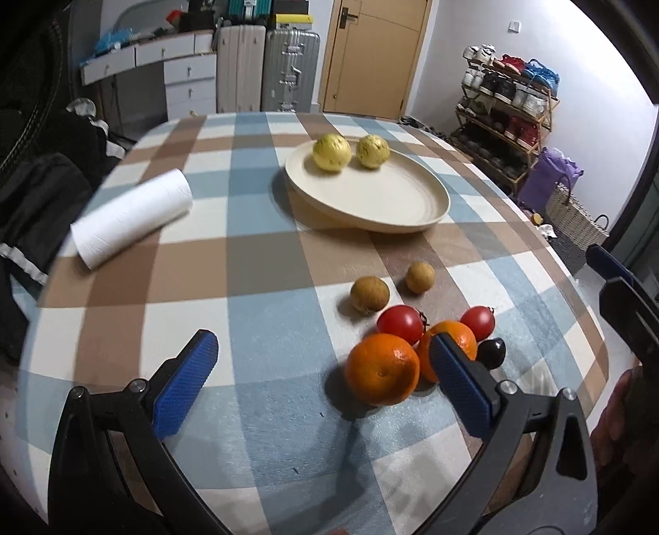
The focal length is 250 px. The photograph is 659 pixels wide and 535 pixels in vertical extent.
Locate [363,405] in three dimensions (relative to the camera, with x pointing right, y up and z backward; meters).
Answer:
(0.025, -0.090, -0.136)

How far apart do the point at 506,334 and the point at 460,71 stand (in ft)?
8.264

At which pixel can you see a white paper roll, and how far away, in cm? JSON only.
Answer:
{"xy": [132, 216], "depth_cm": 17.0}

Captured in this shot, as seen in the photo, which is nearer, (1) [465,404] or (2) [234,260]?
(1) [465,404]

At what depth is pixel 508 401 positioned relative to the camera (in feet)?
0.173

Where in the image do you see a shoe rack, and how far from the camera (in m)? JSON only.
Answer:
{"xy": [506, 110], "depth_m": 1.178}

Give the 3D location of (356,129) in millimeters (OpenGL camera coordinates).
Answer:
(70, 269, -474)

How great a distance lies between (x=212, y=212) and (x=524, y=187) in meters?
1.675

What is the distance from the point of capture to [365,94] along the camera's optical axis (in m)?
2.151

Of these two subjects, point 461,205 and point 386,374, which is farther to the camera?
point 461,205

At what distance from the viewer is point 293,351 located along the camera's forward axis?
6.11 inches

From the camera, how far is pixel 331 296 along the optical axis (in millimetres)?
188

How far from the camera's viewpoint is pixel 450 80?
68.03 inches

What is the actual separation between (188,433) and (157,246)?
0.158 metres

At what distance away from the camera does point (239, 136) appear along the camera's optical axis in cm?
36.8

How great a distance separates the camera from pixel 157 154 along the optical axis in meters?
0.304

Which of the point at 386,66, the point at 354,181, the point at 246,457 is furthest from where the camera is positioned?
the point at 386,66

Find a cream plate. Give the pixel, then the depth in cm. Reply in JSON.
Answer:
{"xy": [395, 205], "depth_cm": 28.2}

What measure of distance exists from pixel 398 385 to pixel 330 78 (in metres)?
2.522

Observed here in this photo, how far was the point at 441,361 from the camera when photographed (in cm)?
9.1
